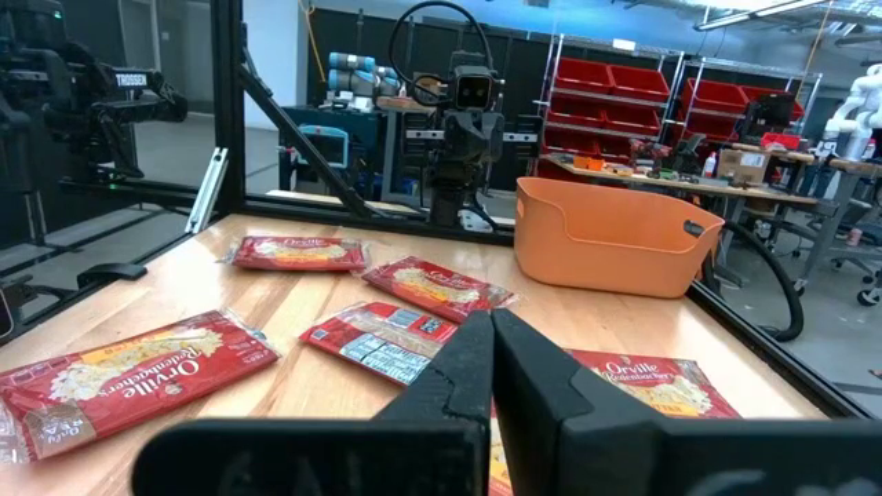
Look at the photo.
[request] Which way is the red popcorn bag seen at (80, 394) from the gripper, left or right? Answer in a sentence.
[reply] Relative to the end effector, the red popcorn bag seen at (80, 394) falls on the left.
[request] how far ahead of the gripper tips is the red popcorn bag seen at (80, 394) along its axis
Answer in a sentence.
[reply] Projected onto the approach axis, the distance from the fingertips to the red popcorn bag seen at (80, 394) comes to 14.5 centimetres.
